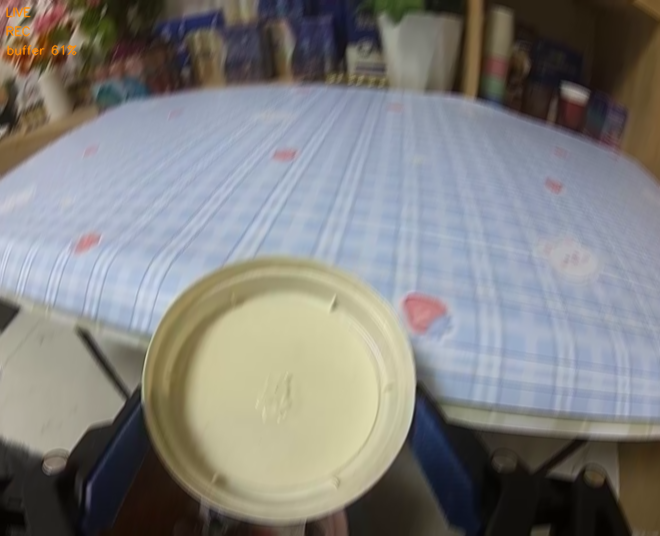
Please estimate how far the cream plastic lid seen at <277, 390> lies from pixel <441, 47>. roughly 27 inches
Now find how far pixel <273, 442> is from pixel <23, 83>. roughly 75 inches
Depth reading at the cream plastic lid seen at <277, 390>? roughly 4 inches
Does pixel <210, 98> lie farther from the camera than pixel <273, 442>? yes
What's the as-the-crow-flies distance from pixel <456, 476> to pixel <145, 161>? roughly 17 inches
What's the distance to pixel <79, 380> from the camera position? roughly 26 inches
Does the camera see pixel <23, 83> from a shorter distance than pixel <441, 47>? no
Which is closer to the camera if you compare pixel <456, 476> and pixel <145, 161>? pixel <456, 476>
